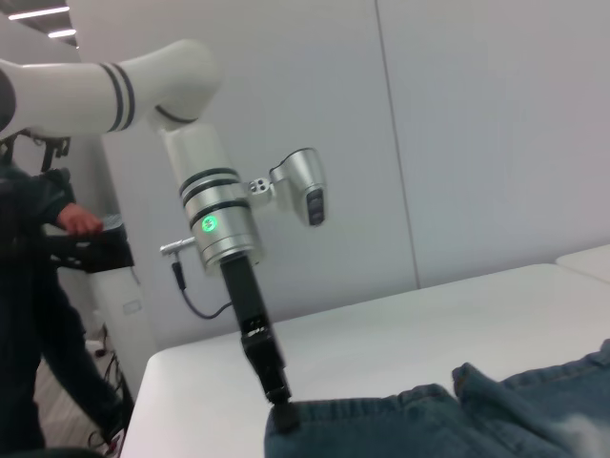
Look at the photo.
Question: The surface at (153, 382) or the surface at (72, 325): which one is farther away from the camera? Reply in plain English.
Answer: As for the surface at (153, 382) and the surface at (72, 325), the farther away is the surface at (72, 325).

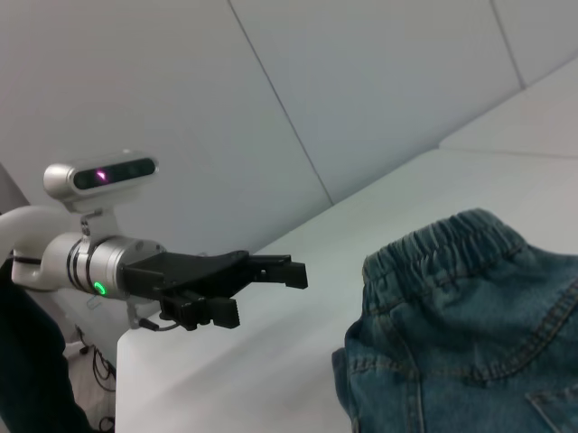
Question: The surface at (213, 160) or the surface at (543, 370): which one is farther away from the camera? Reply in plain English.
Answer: As for the surface at (213, 160) and the surface at (543, 370), the farther away is the surface at (213, 160).

